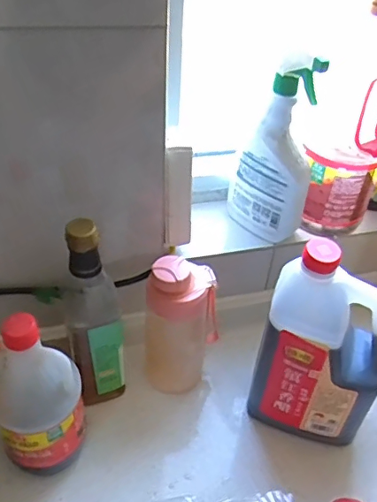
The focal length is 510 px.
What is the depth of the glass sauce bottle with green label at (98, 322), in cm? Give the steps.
Edge pixels: (73, 218), (107, 400)
Real size ≈ 20.6 cm
Size in the image = √((107 - 73)² + (400 - 218)²) = 185 px
Distance from the camera = focal length × real size / size in the image = 510 × 20.6 / 185 = 56.8 cm
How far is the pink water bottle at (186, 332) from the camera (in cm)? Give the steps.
Edge pixels: (181, 256), (181, 393)
Real size ≈ 16.3 cm
Size in the image = 393 - 256 = 137 px
Distance from the camera = focal length × real size / size in the image = 510 × 16.3 / 137 = 60.7 cm
